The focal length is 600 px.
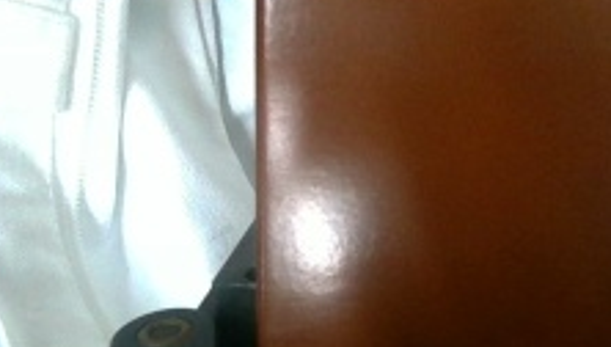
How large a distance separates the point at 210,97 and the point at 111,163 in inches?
1.59

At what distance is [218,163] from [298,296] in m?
0.117

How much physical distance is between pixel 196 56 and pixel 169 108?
2.8 cm

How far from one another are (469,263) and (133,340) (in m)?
0.041

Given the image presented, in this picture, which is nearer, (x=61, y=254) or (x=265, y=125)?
(x=265, y=125)

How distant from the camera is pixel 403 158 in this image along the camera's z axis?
6.8 cm

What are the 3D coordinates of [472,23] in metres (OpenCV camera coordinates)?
(0.019, -0.017, 0.065)

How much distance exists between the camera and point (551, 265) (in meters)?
0.065

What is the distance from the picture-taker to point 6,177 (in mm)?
156

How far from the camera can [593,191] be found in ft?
0.208

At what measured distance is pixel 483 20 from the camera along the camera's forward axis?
65 millimetres

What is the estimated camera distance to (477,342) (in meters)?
0.067

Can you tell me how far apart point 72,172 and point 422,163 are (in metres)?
0.124

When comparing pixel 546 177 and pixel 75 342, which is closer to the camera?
pixel 546 177

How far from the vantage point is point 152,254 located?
17.6 centimetres

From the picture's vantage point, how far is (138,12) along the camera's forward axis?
0.186 m

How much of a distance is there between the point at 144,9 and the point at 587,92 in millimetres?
151

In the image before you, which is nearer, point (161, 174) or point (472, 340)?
point (472, 340)

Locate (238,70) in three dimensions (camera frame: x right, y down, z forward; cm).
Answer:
(-2.1, -3.4, 20.8)

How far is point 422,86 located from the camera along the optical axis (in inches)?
2.62

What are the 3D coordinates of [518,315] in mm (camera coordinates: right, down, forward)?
(25, 17, 66)
